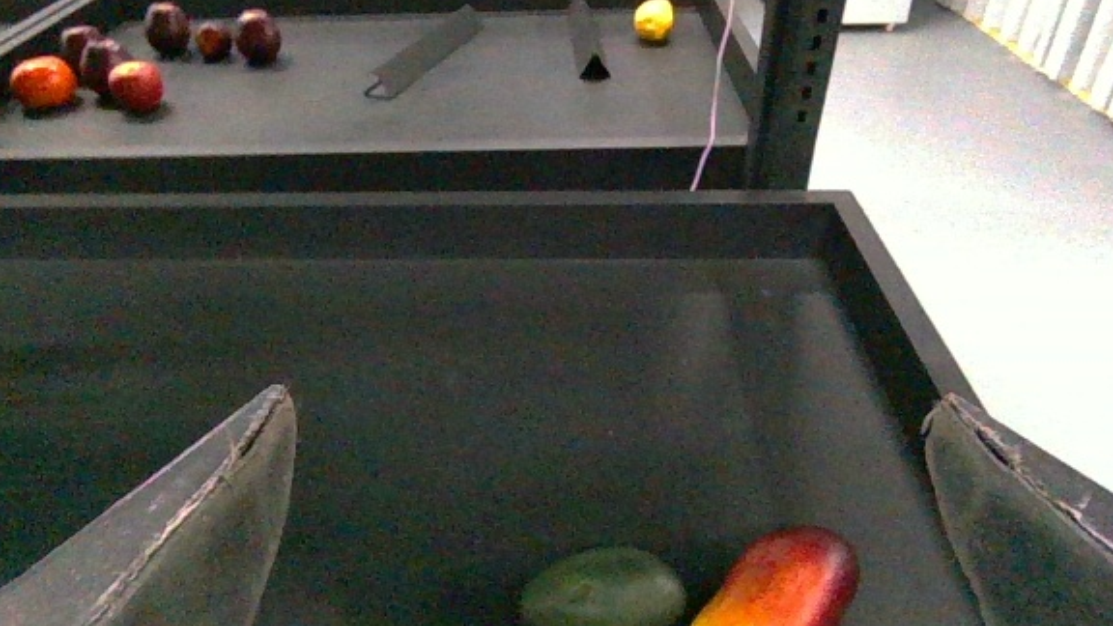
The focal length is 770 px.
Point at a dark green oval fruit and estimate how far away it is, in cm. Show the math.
Location: (609, 596)
Endpoints: (522, 597), (684, 597)
Apparent size = 684 - 522 = 162 px
Real size ≈ 9.8 cm
Distance = focal length × real size / apparent size = 770 × 9.8 / 162 = 46.6 cm
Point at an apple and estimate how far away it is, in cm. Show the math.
Location: (136, 84)
Endpoints: (136, 60), (136, 113)
Apparent size = 113 - 60 = 53 px
Real size ≈ 7.7 cm
Distance = focal length × real size / apparent size = 770 × 7.7 / 53 = 111.9 cm
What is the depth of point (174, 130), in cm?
108.5
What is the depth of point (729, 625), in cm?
43.7
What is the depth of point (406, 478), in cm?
57.8
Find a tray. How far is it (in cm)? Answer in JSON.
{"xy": [532, 381], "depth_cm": 66.5}
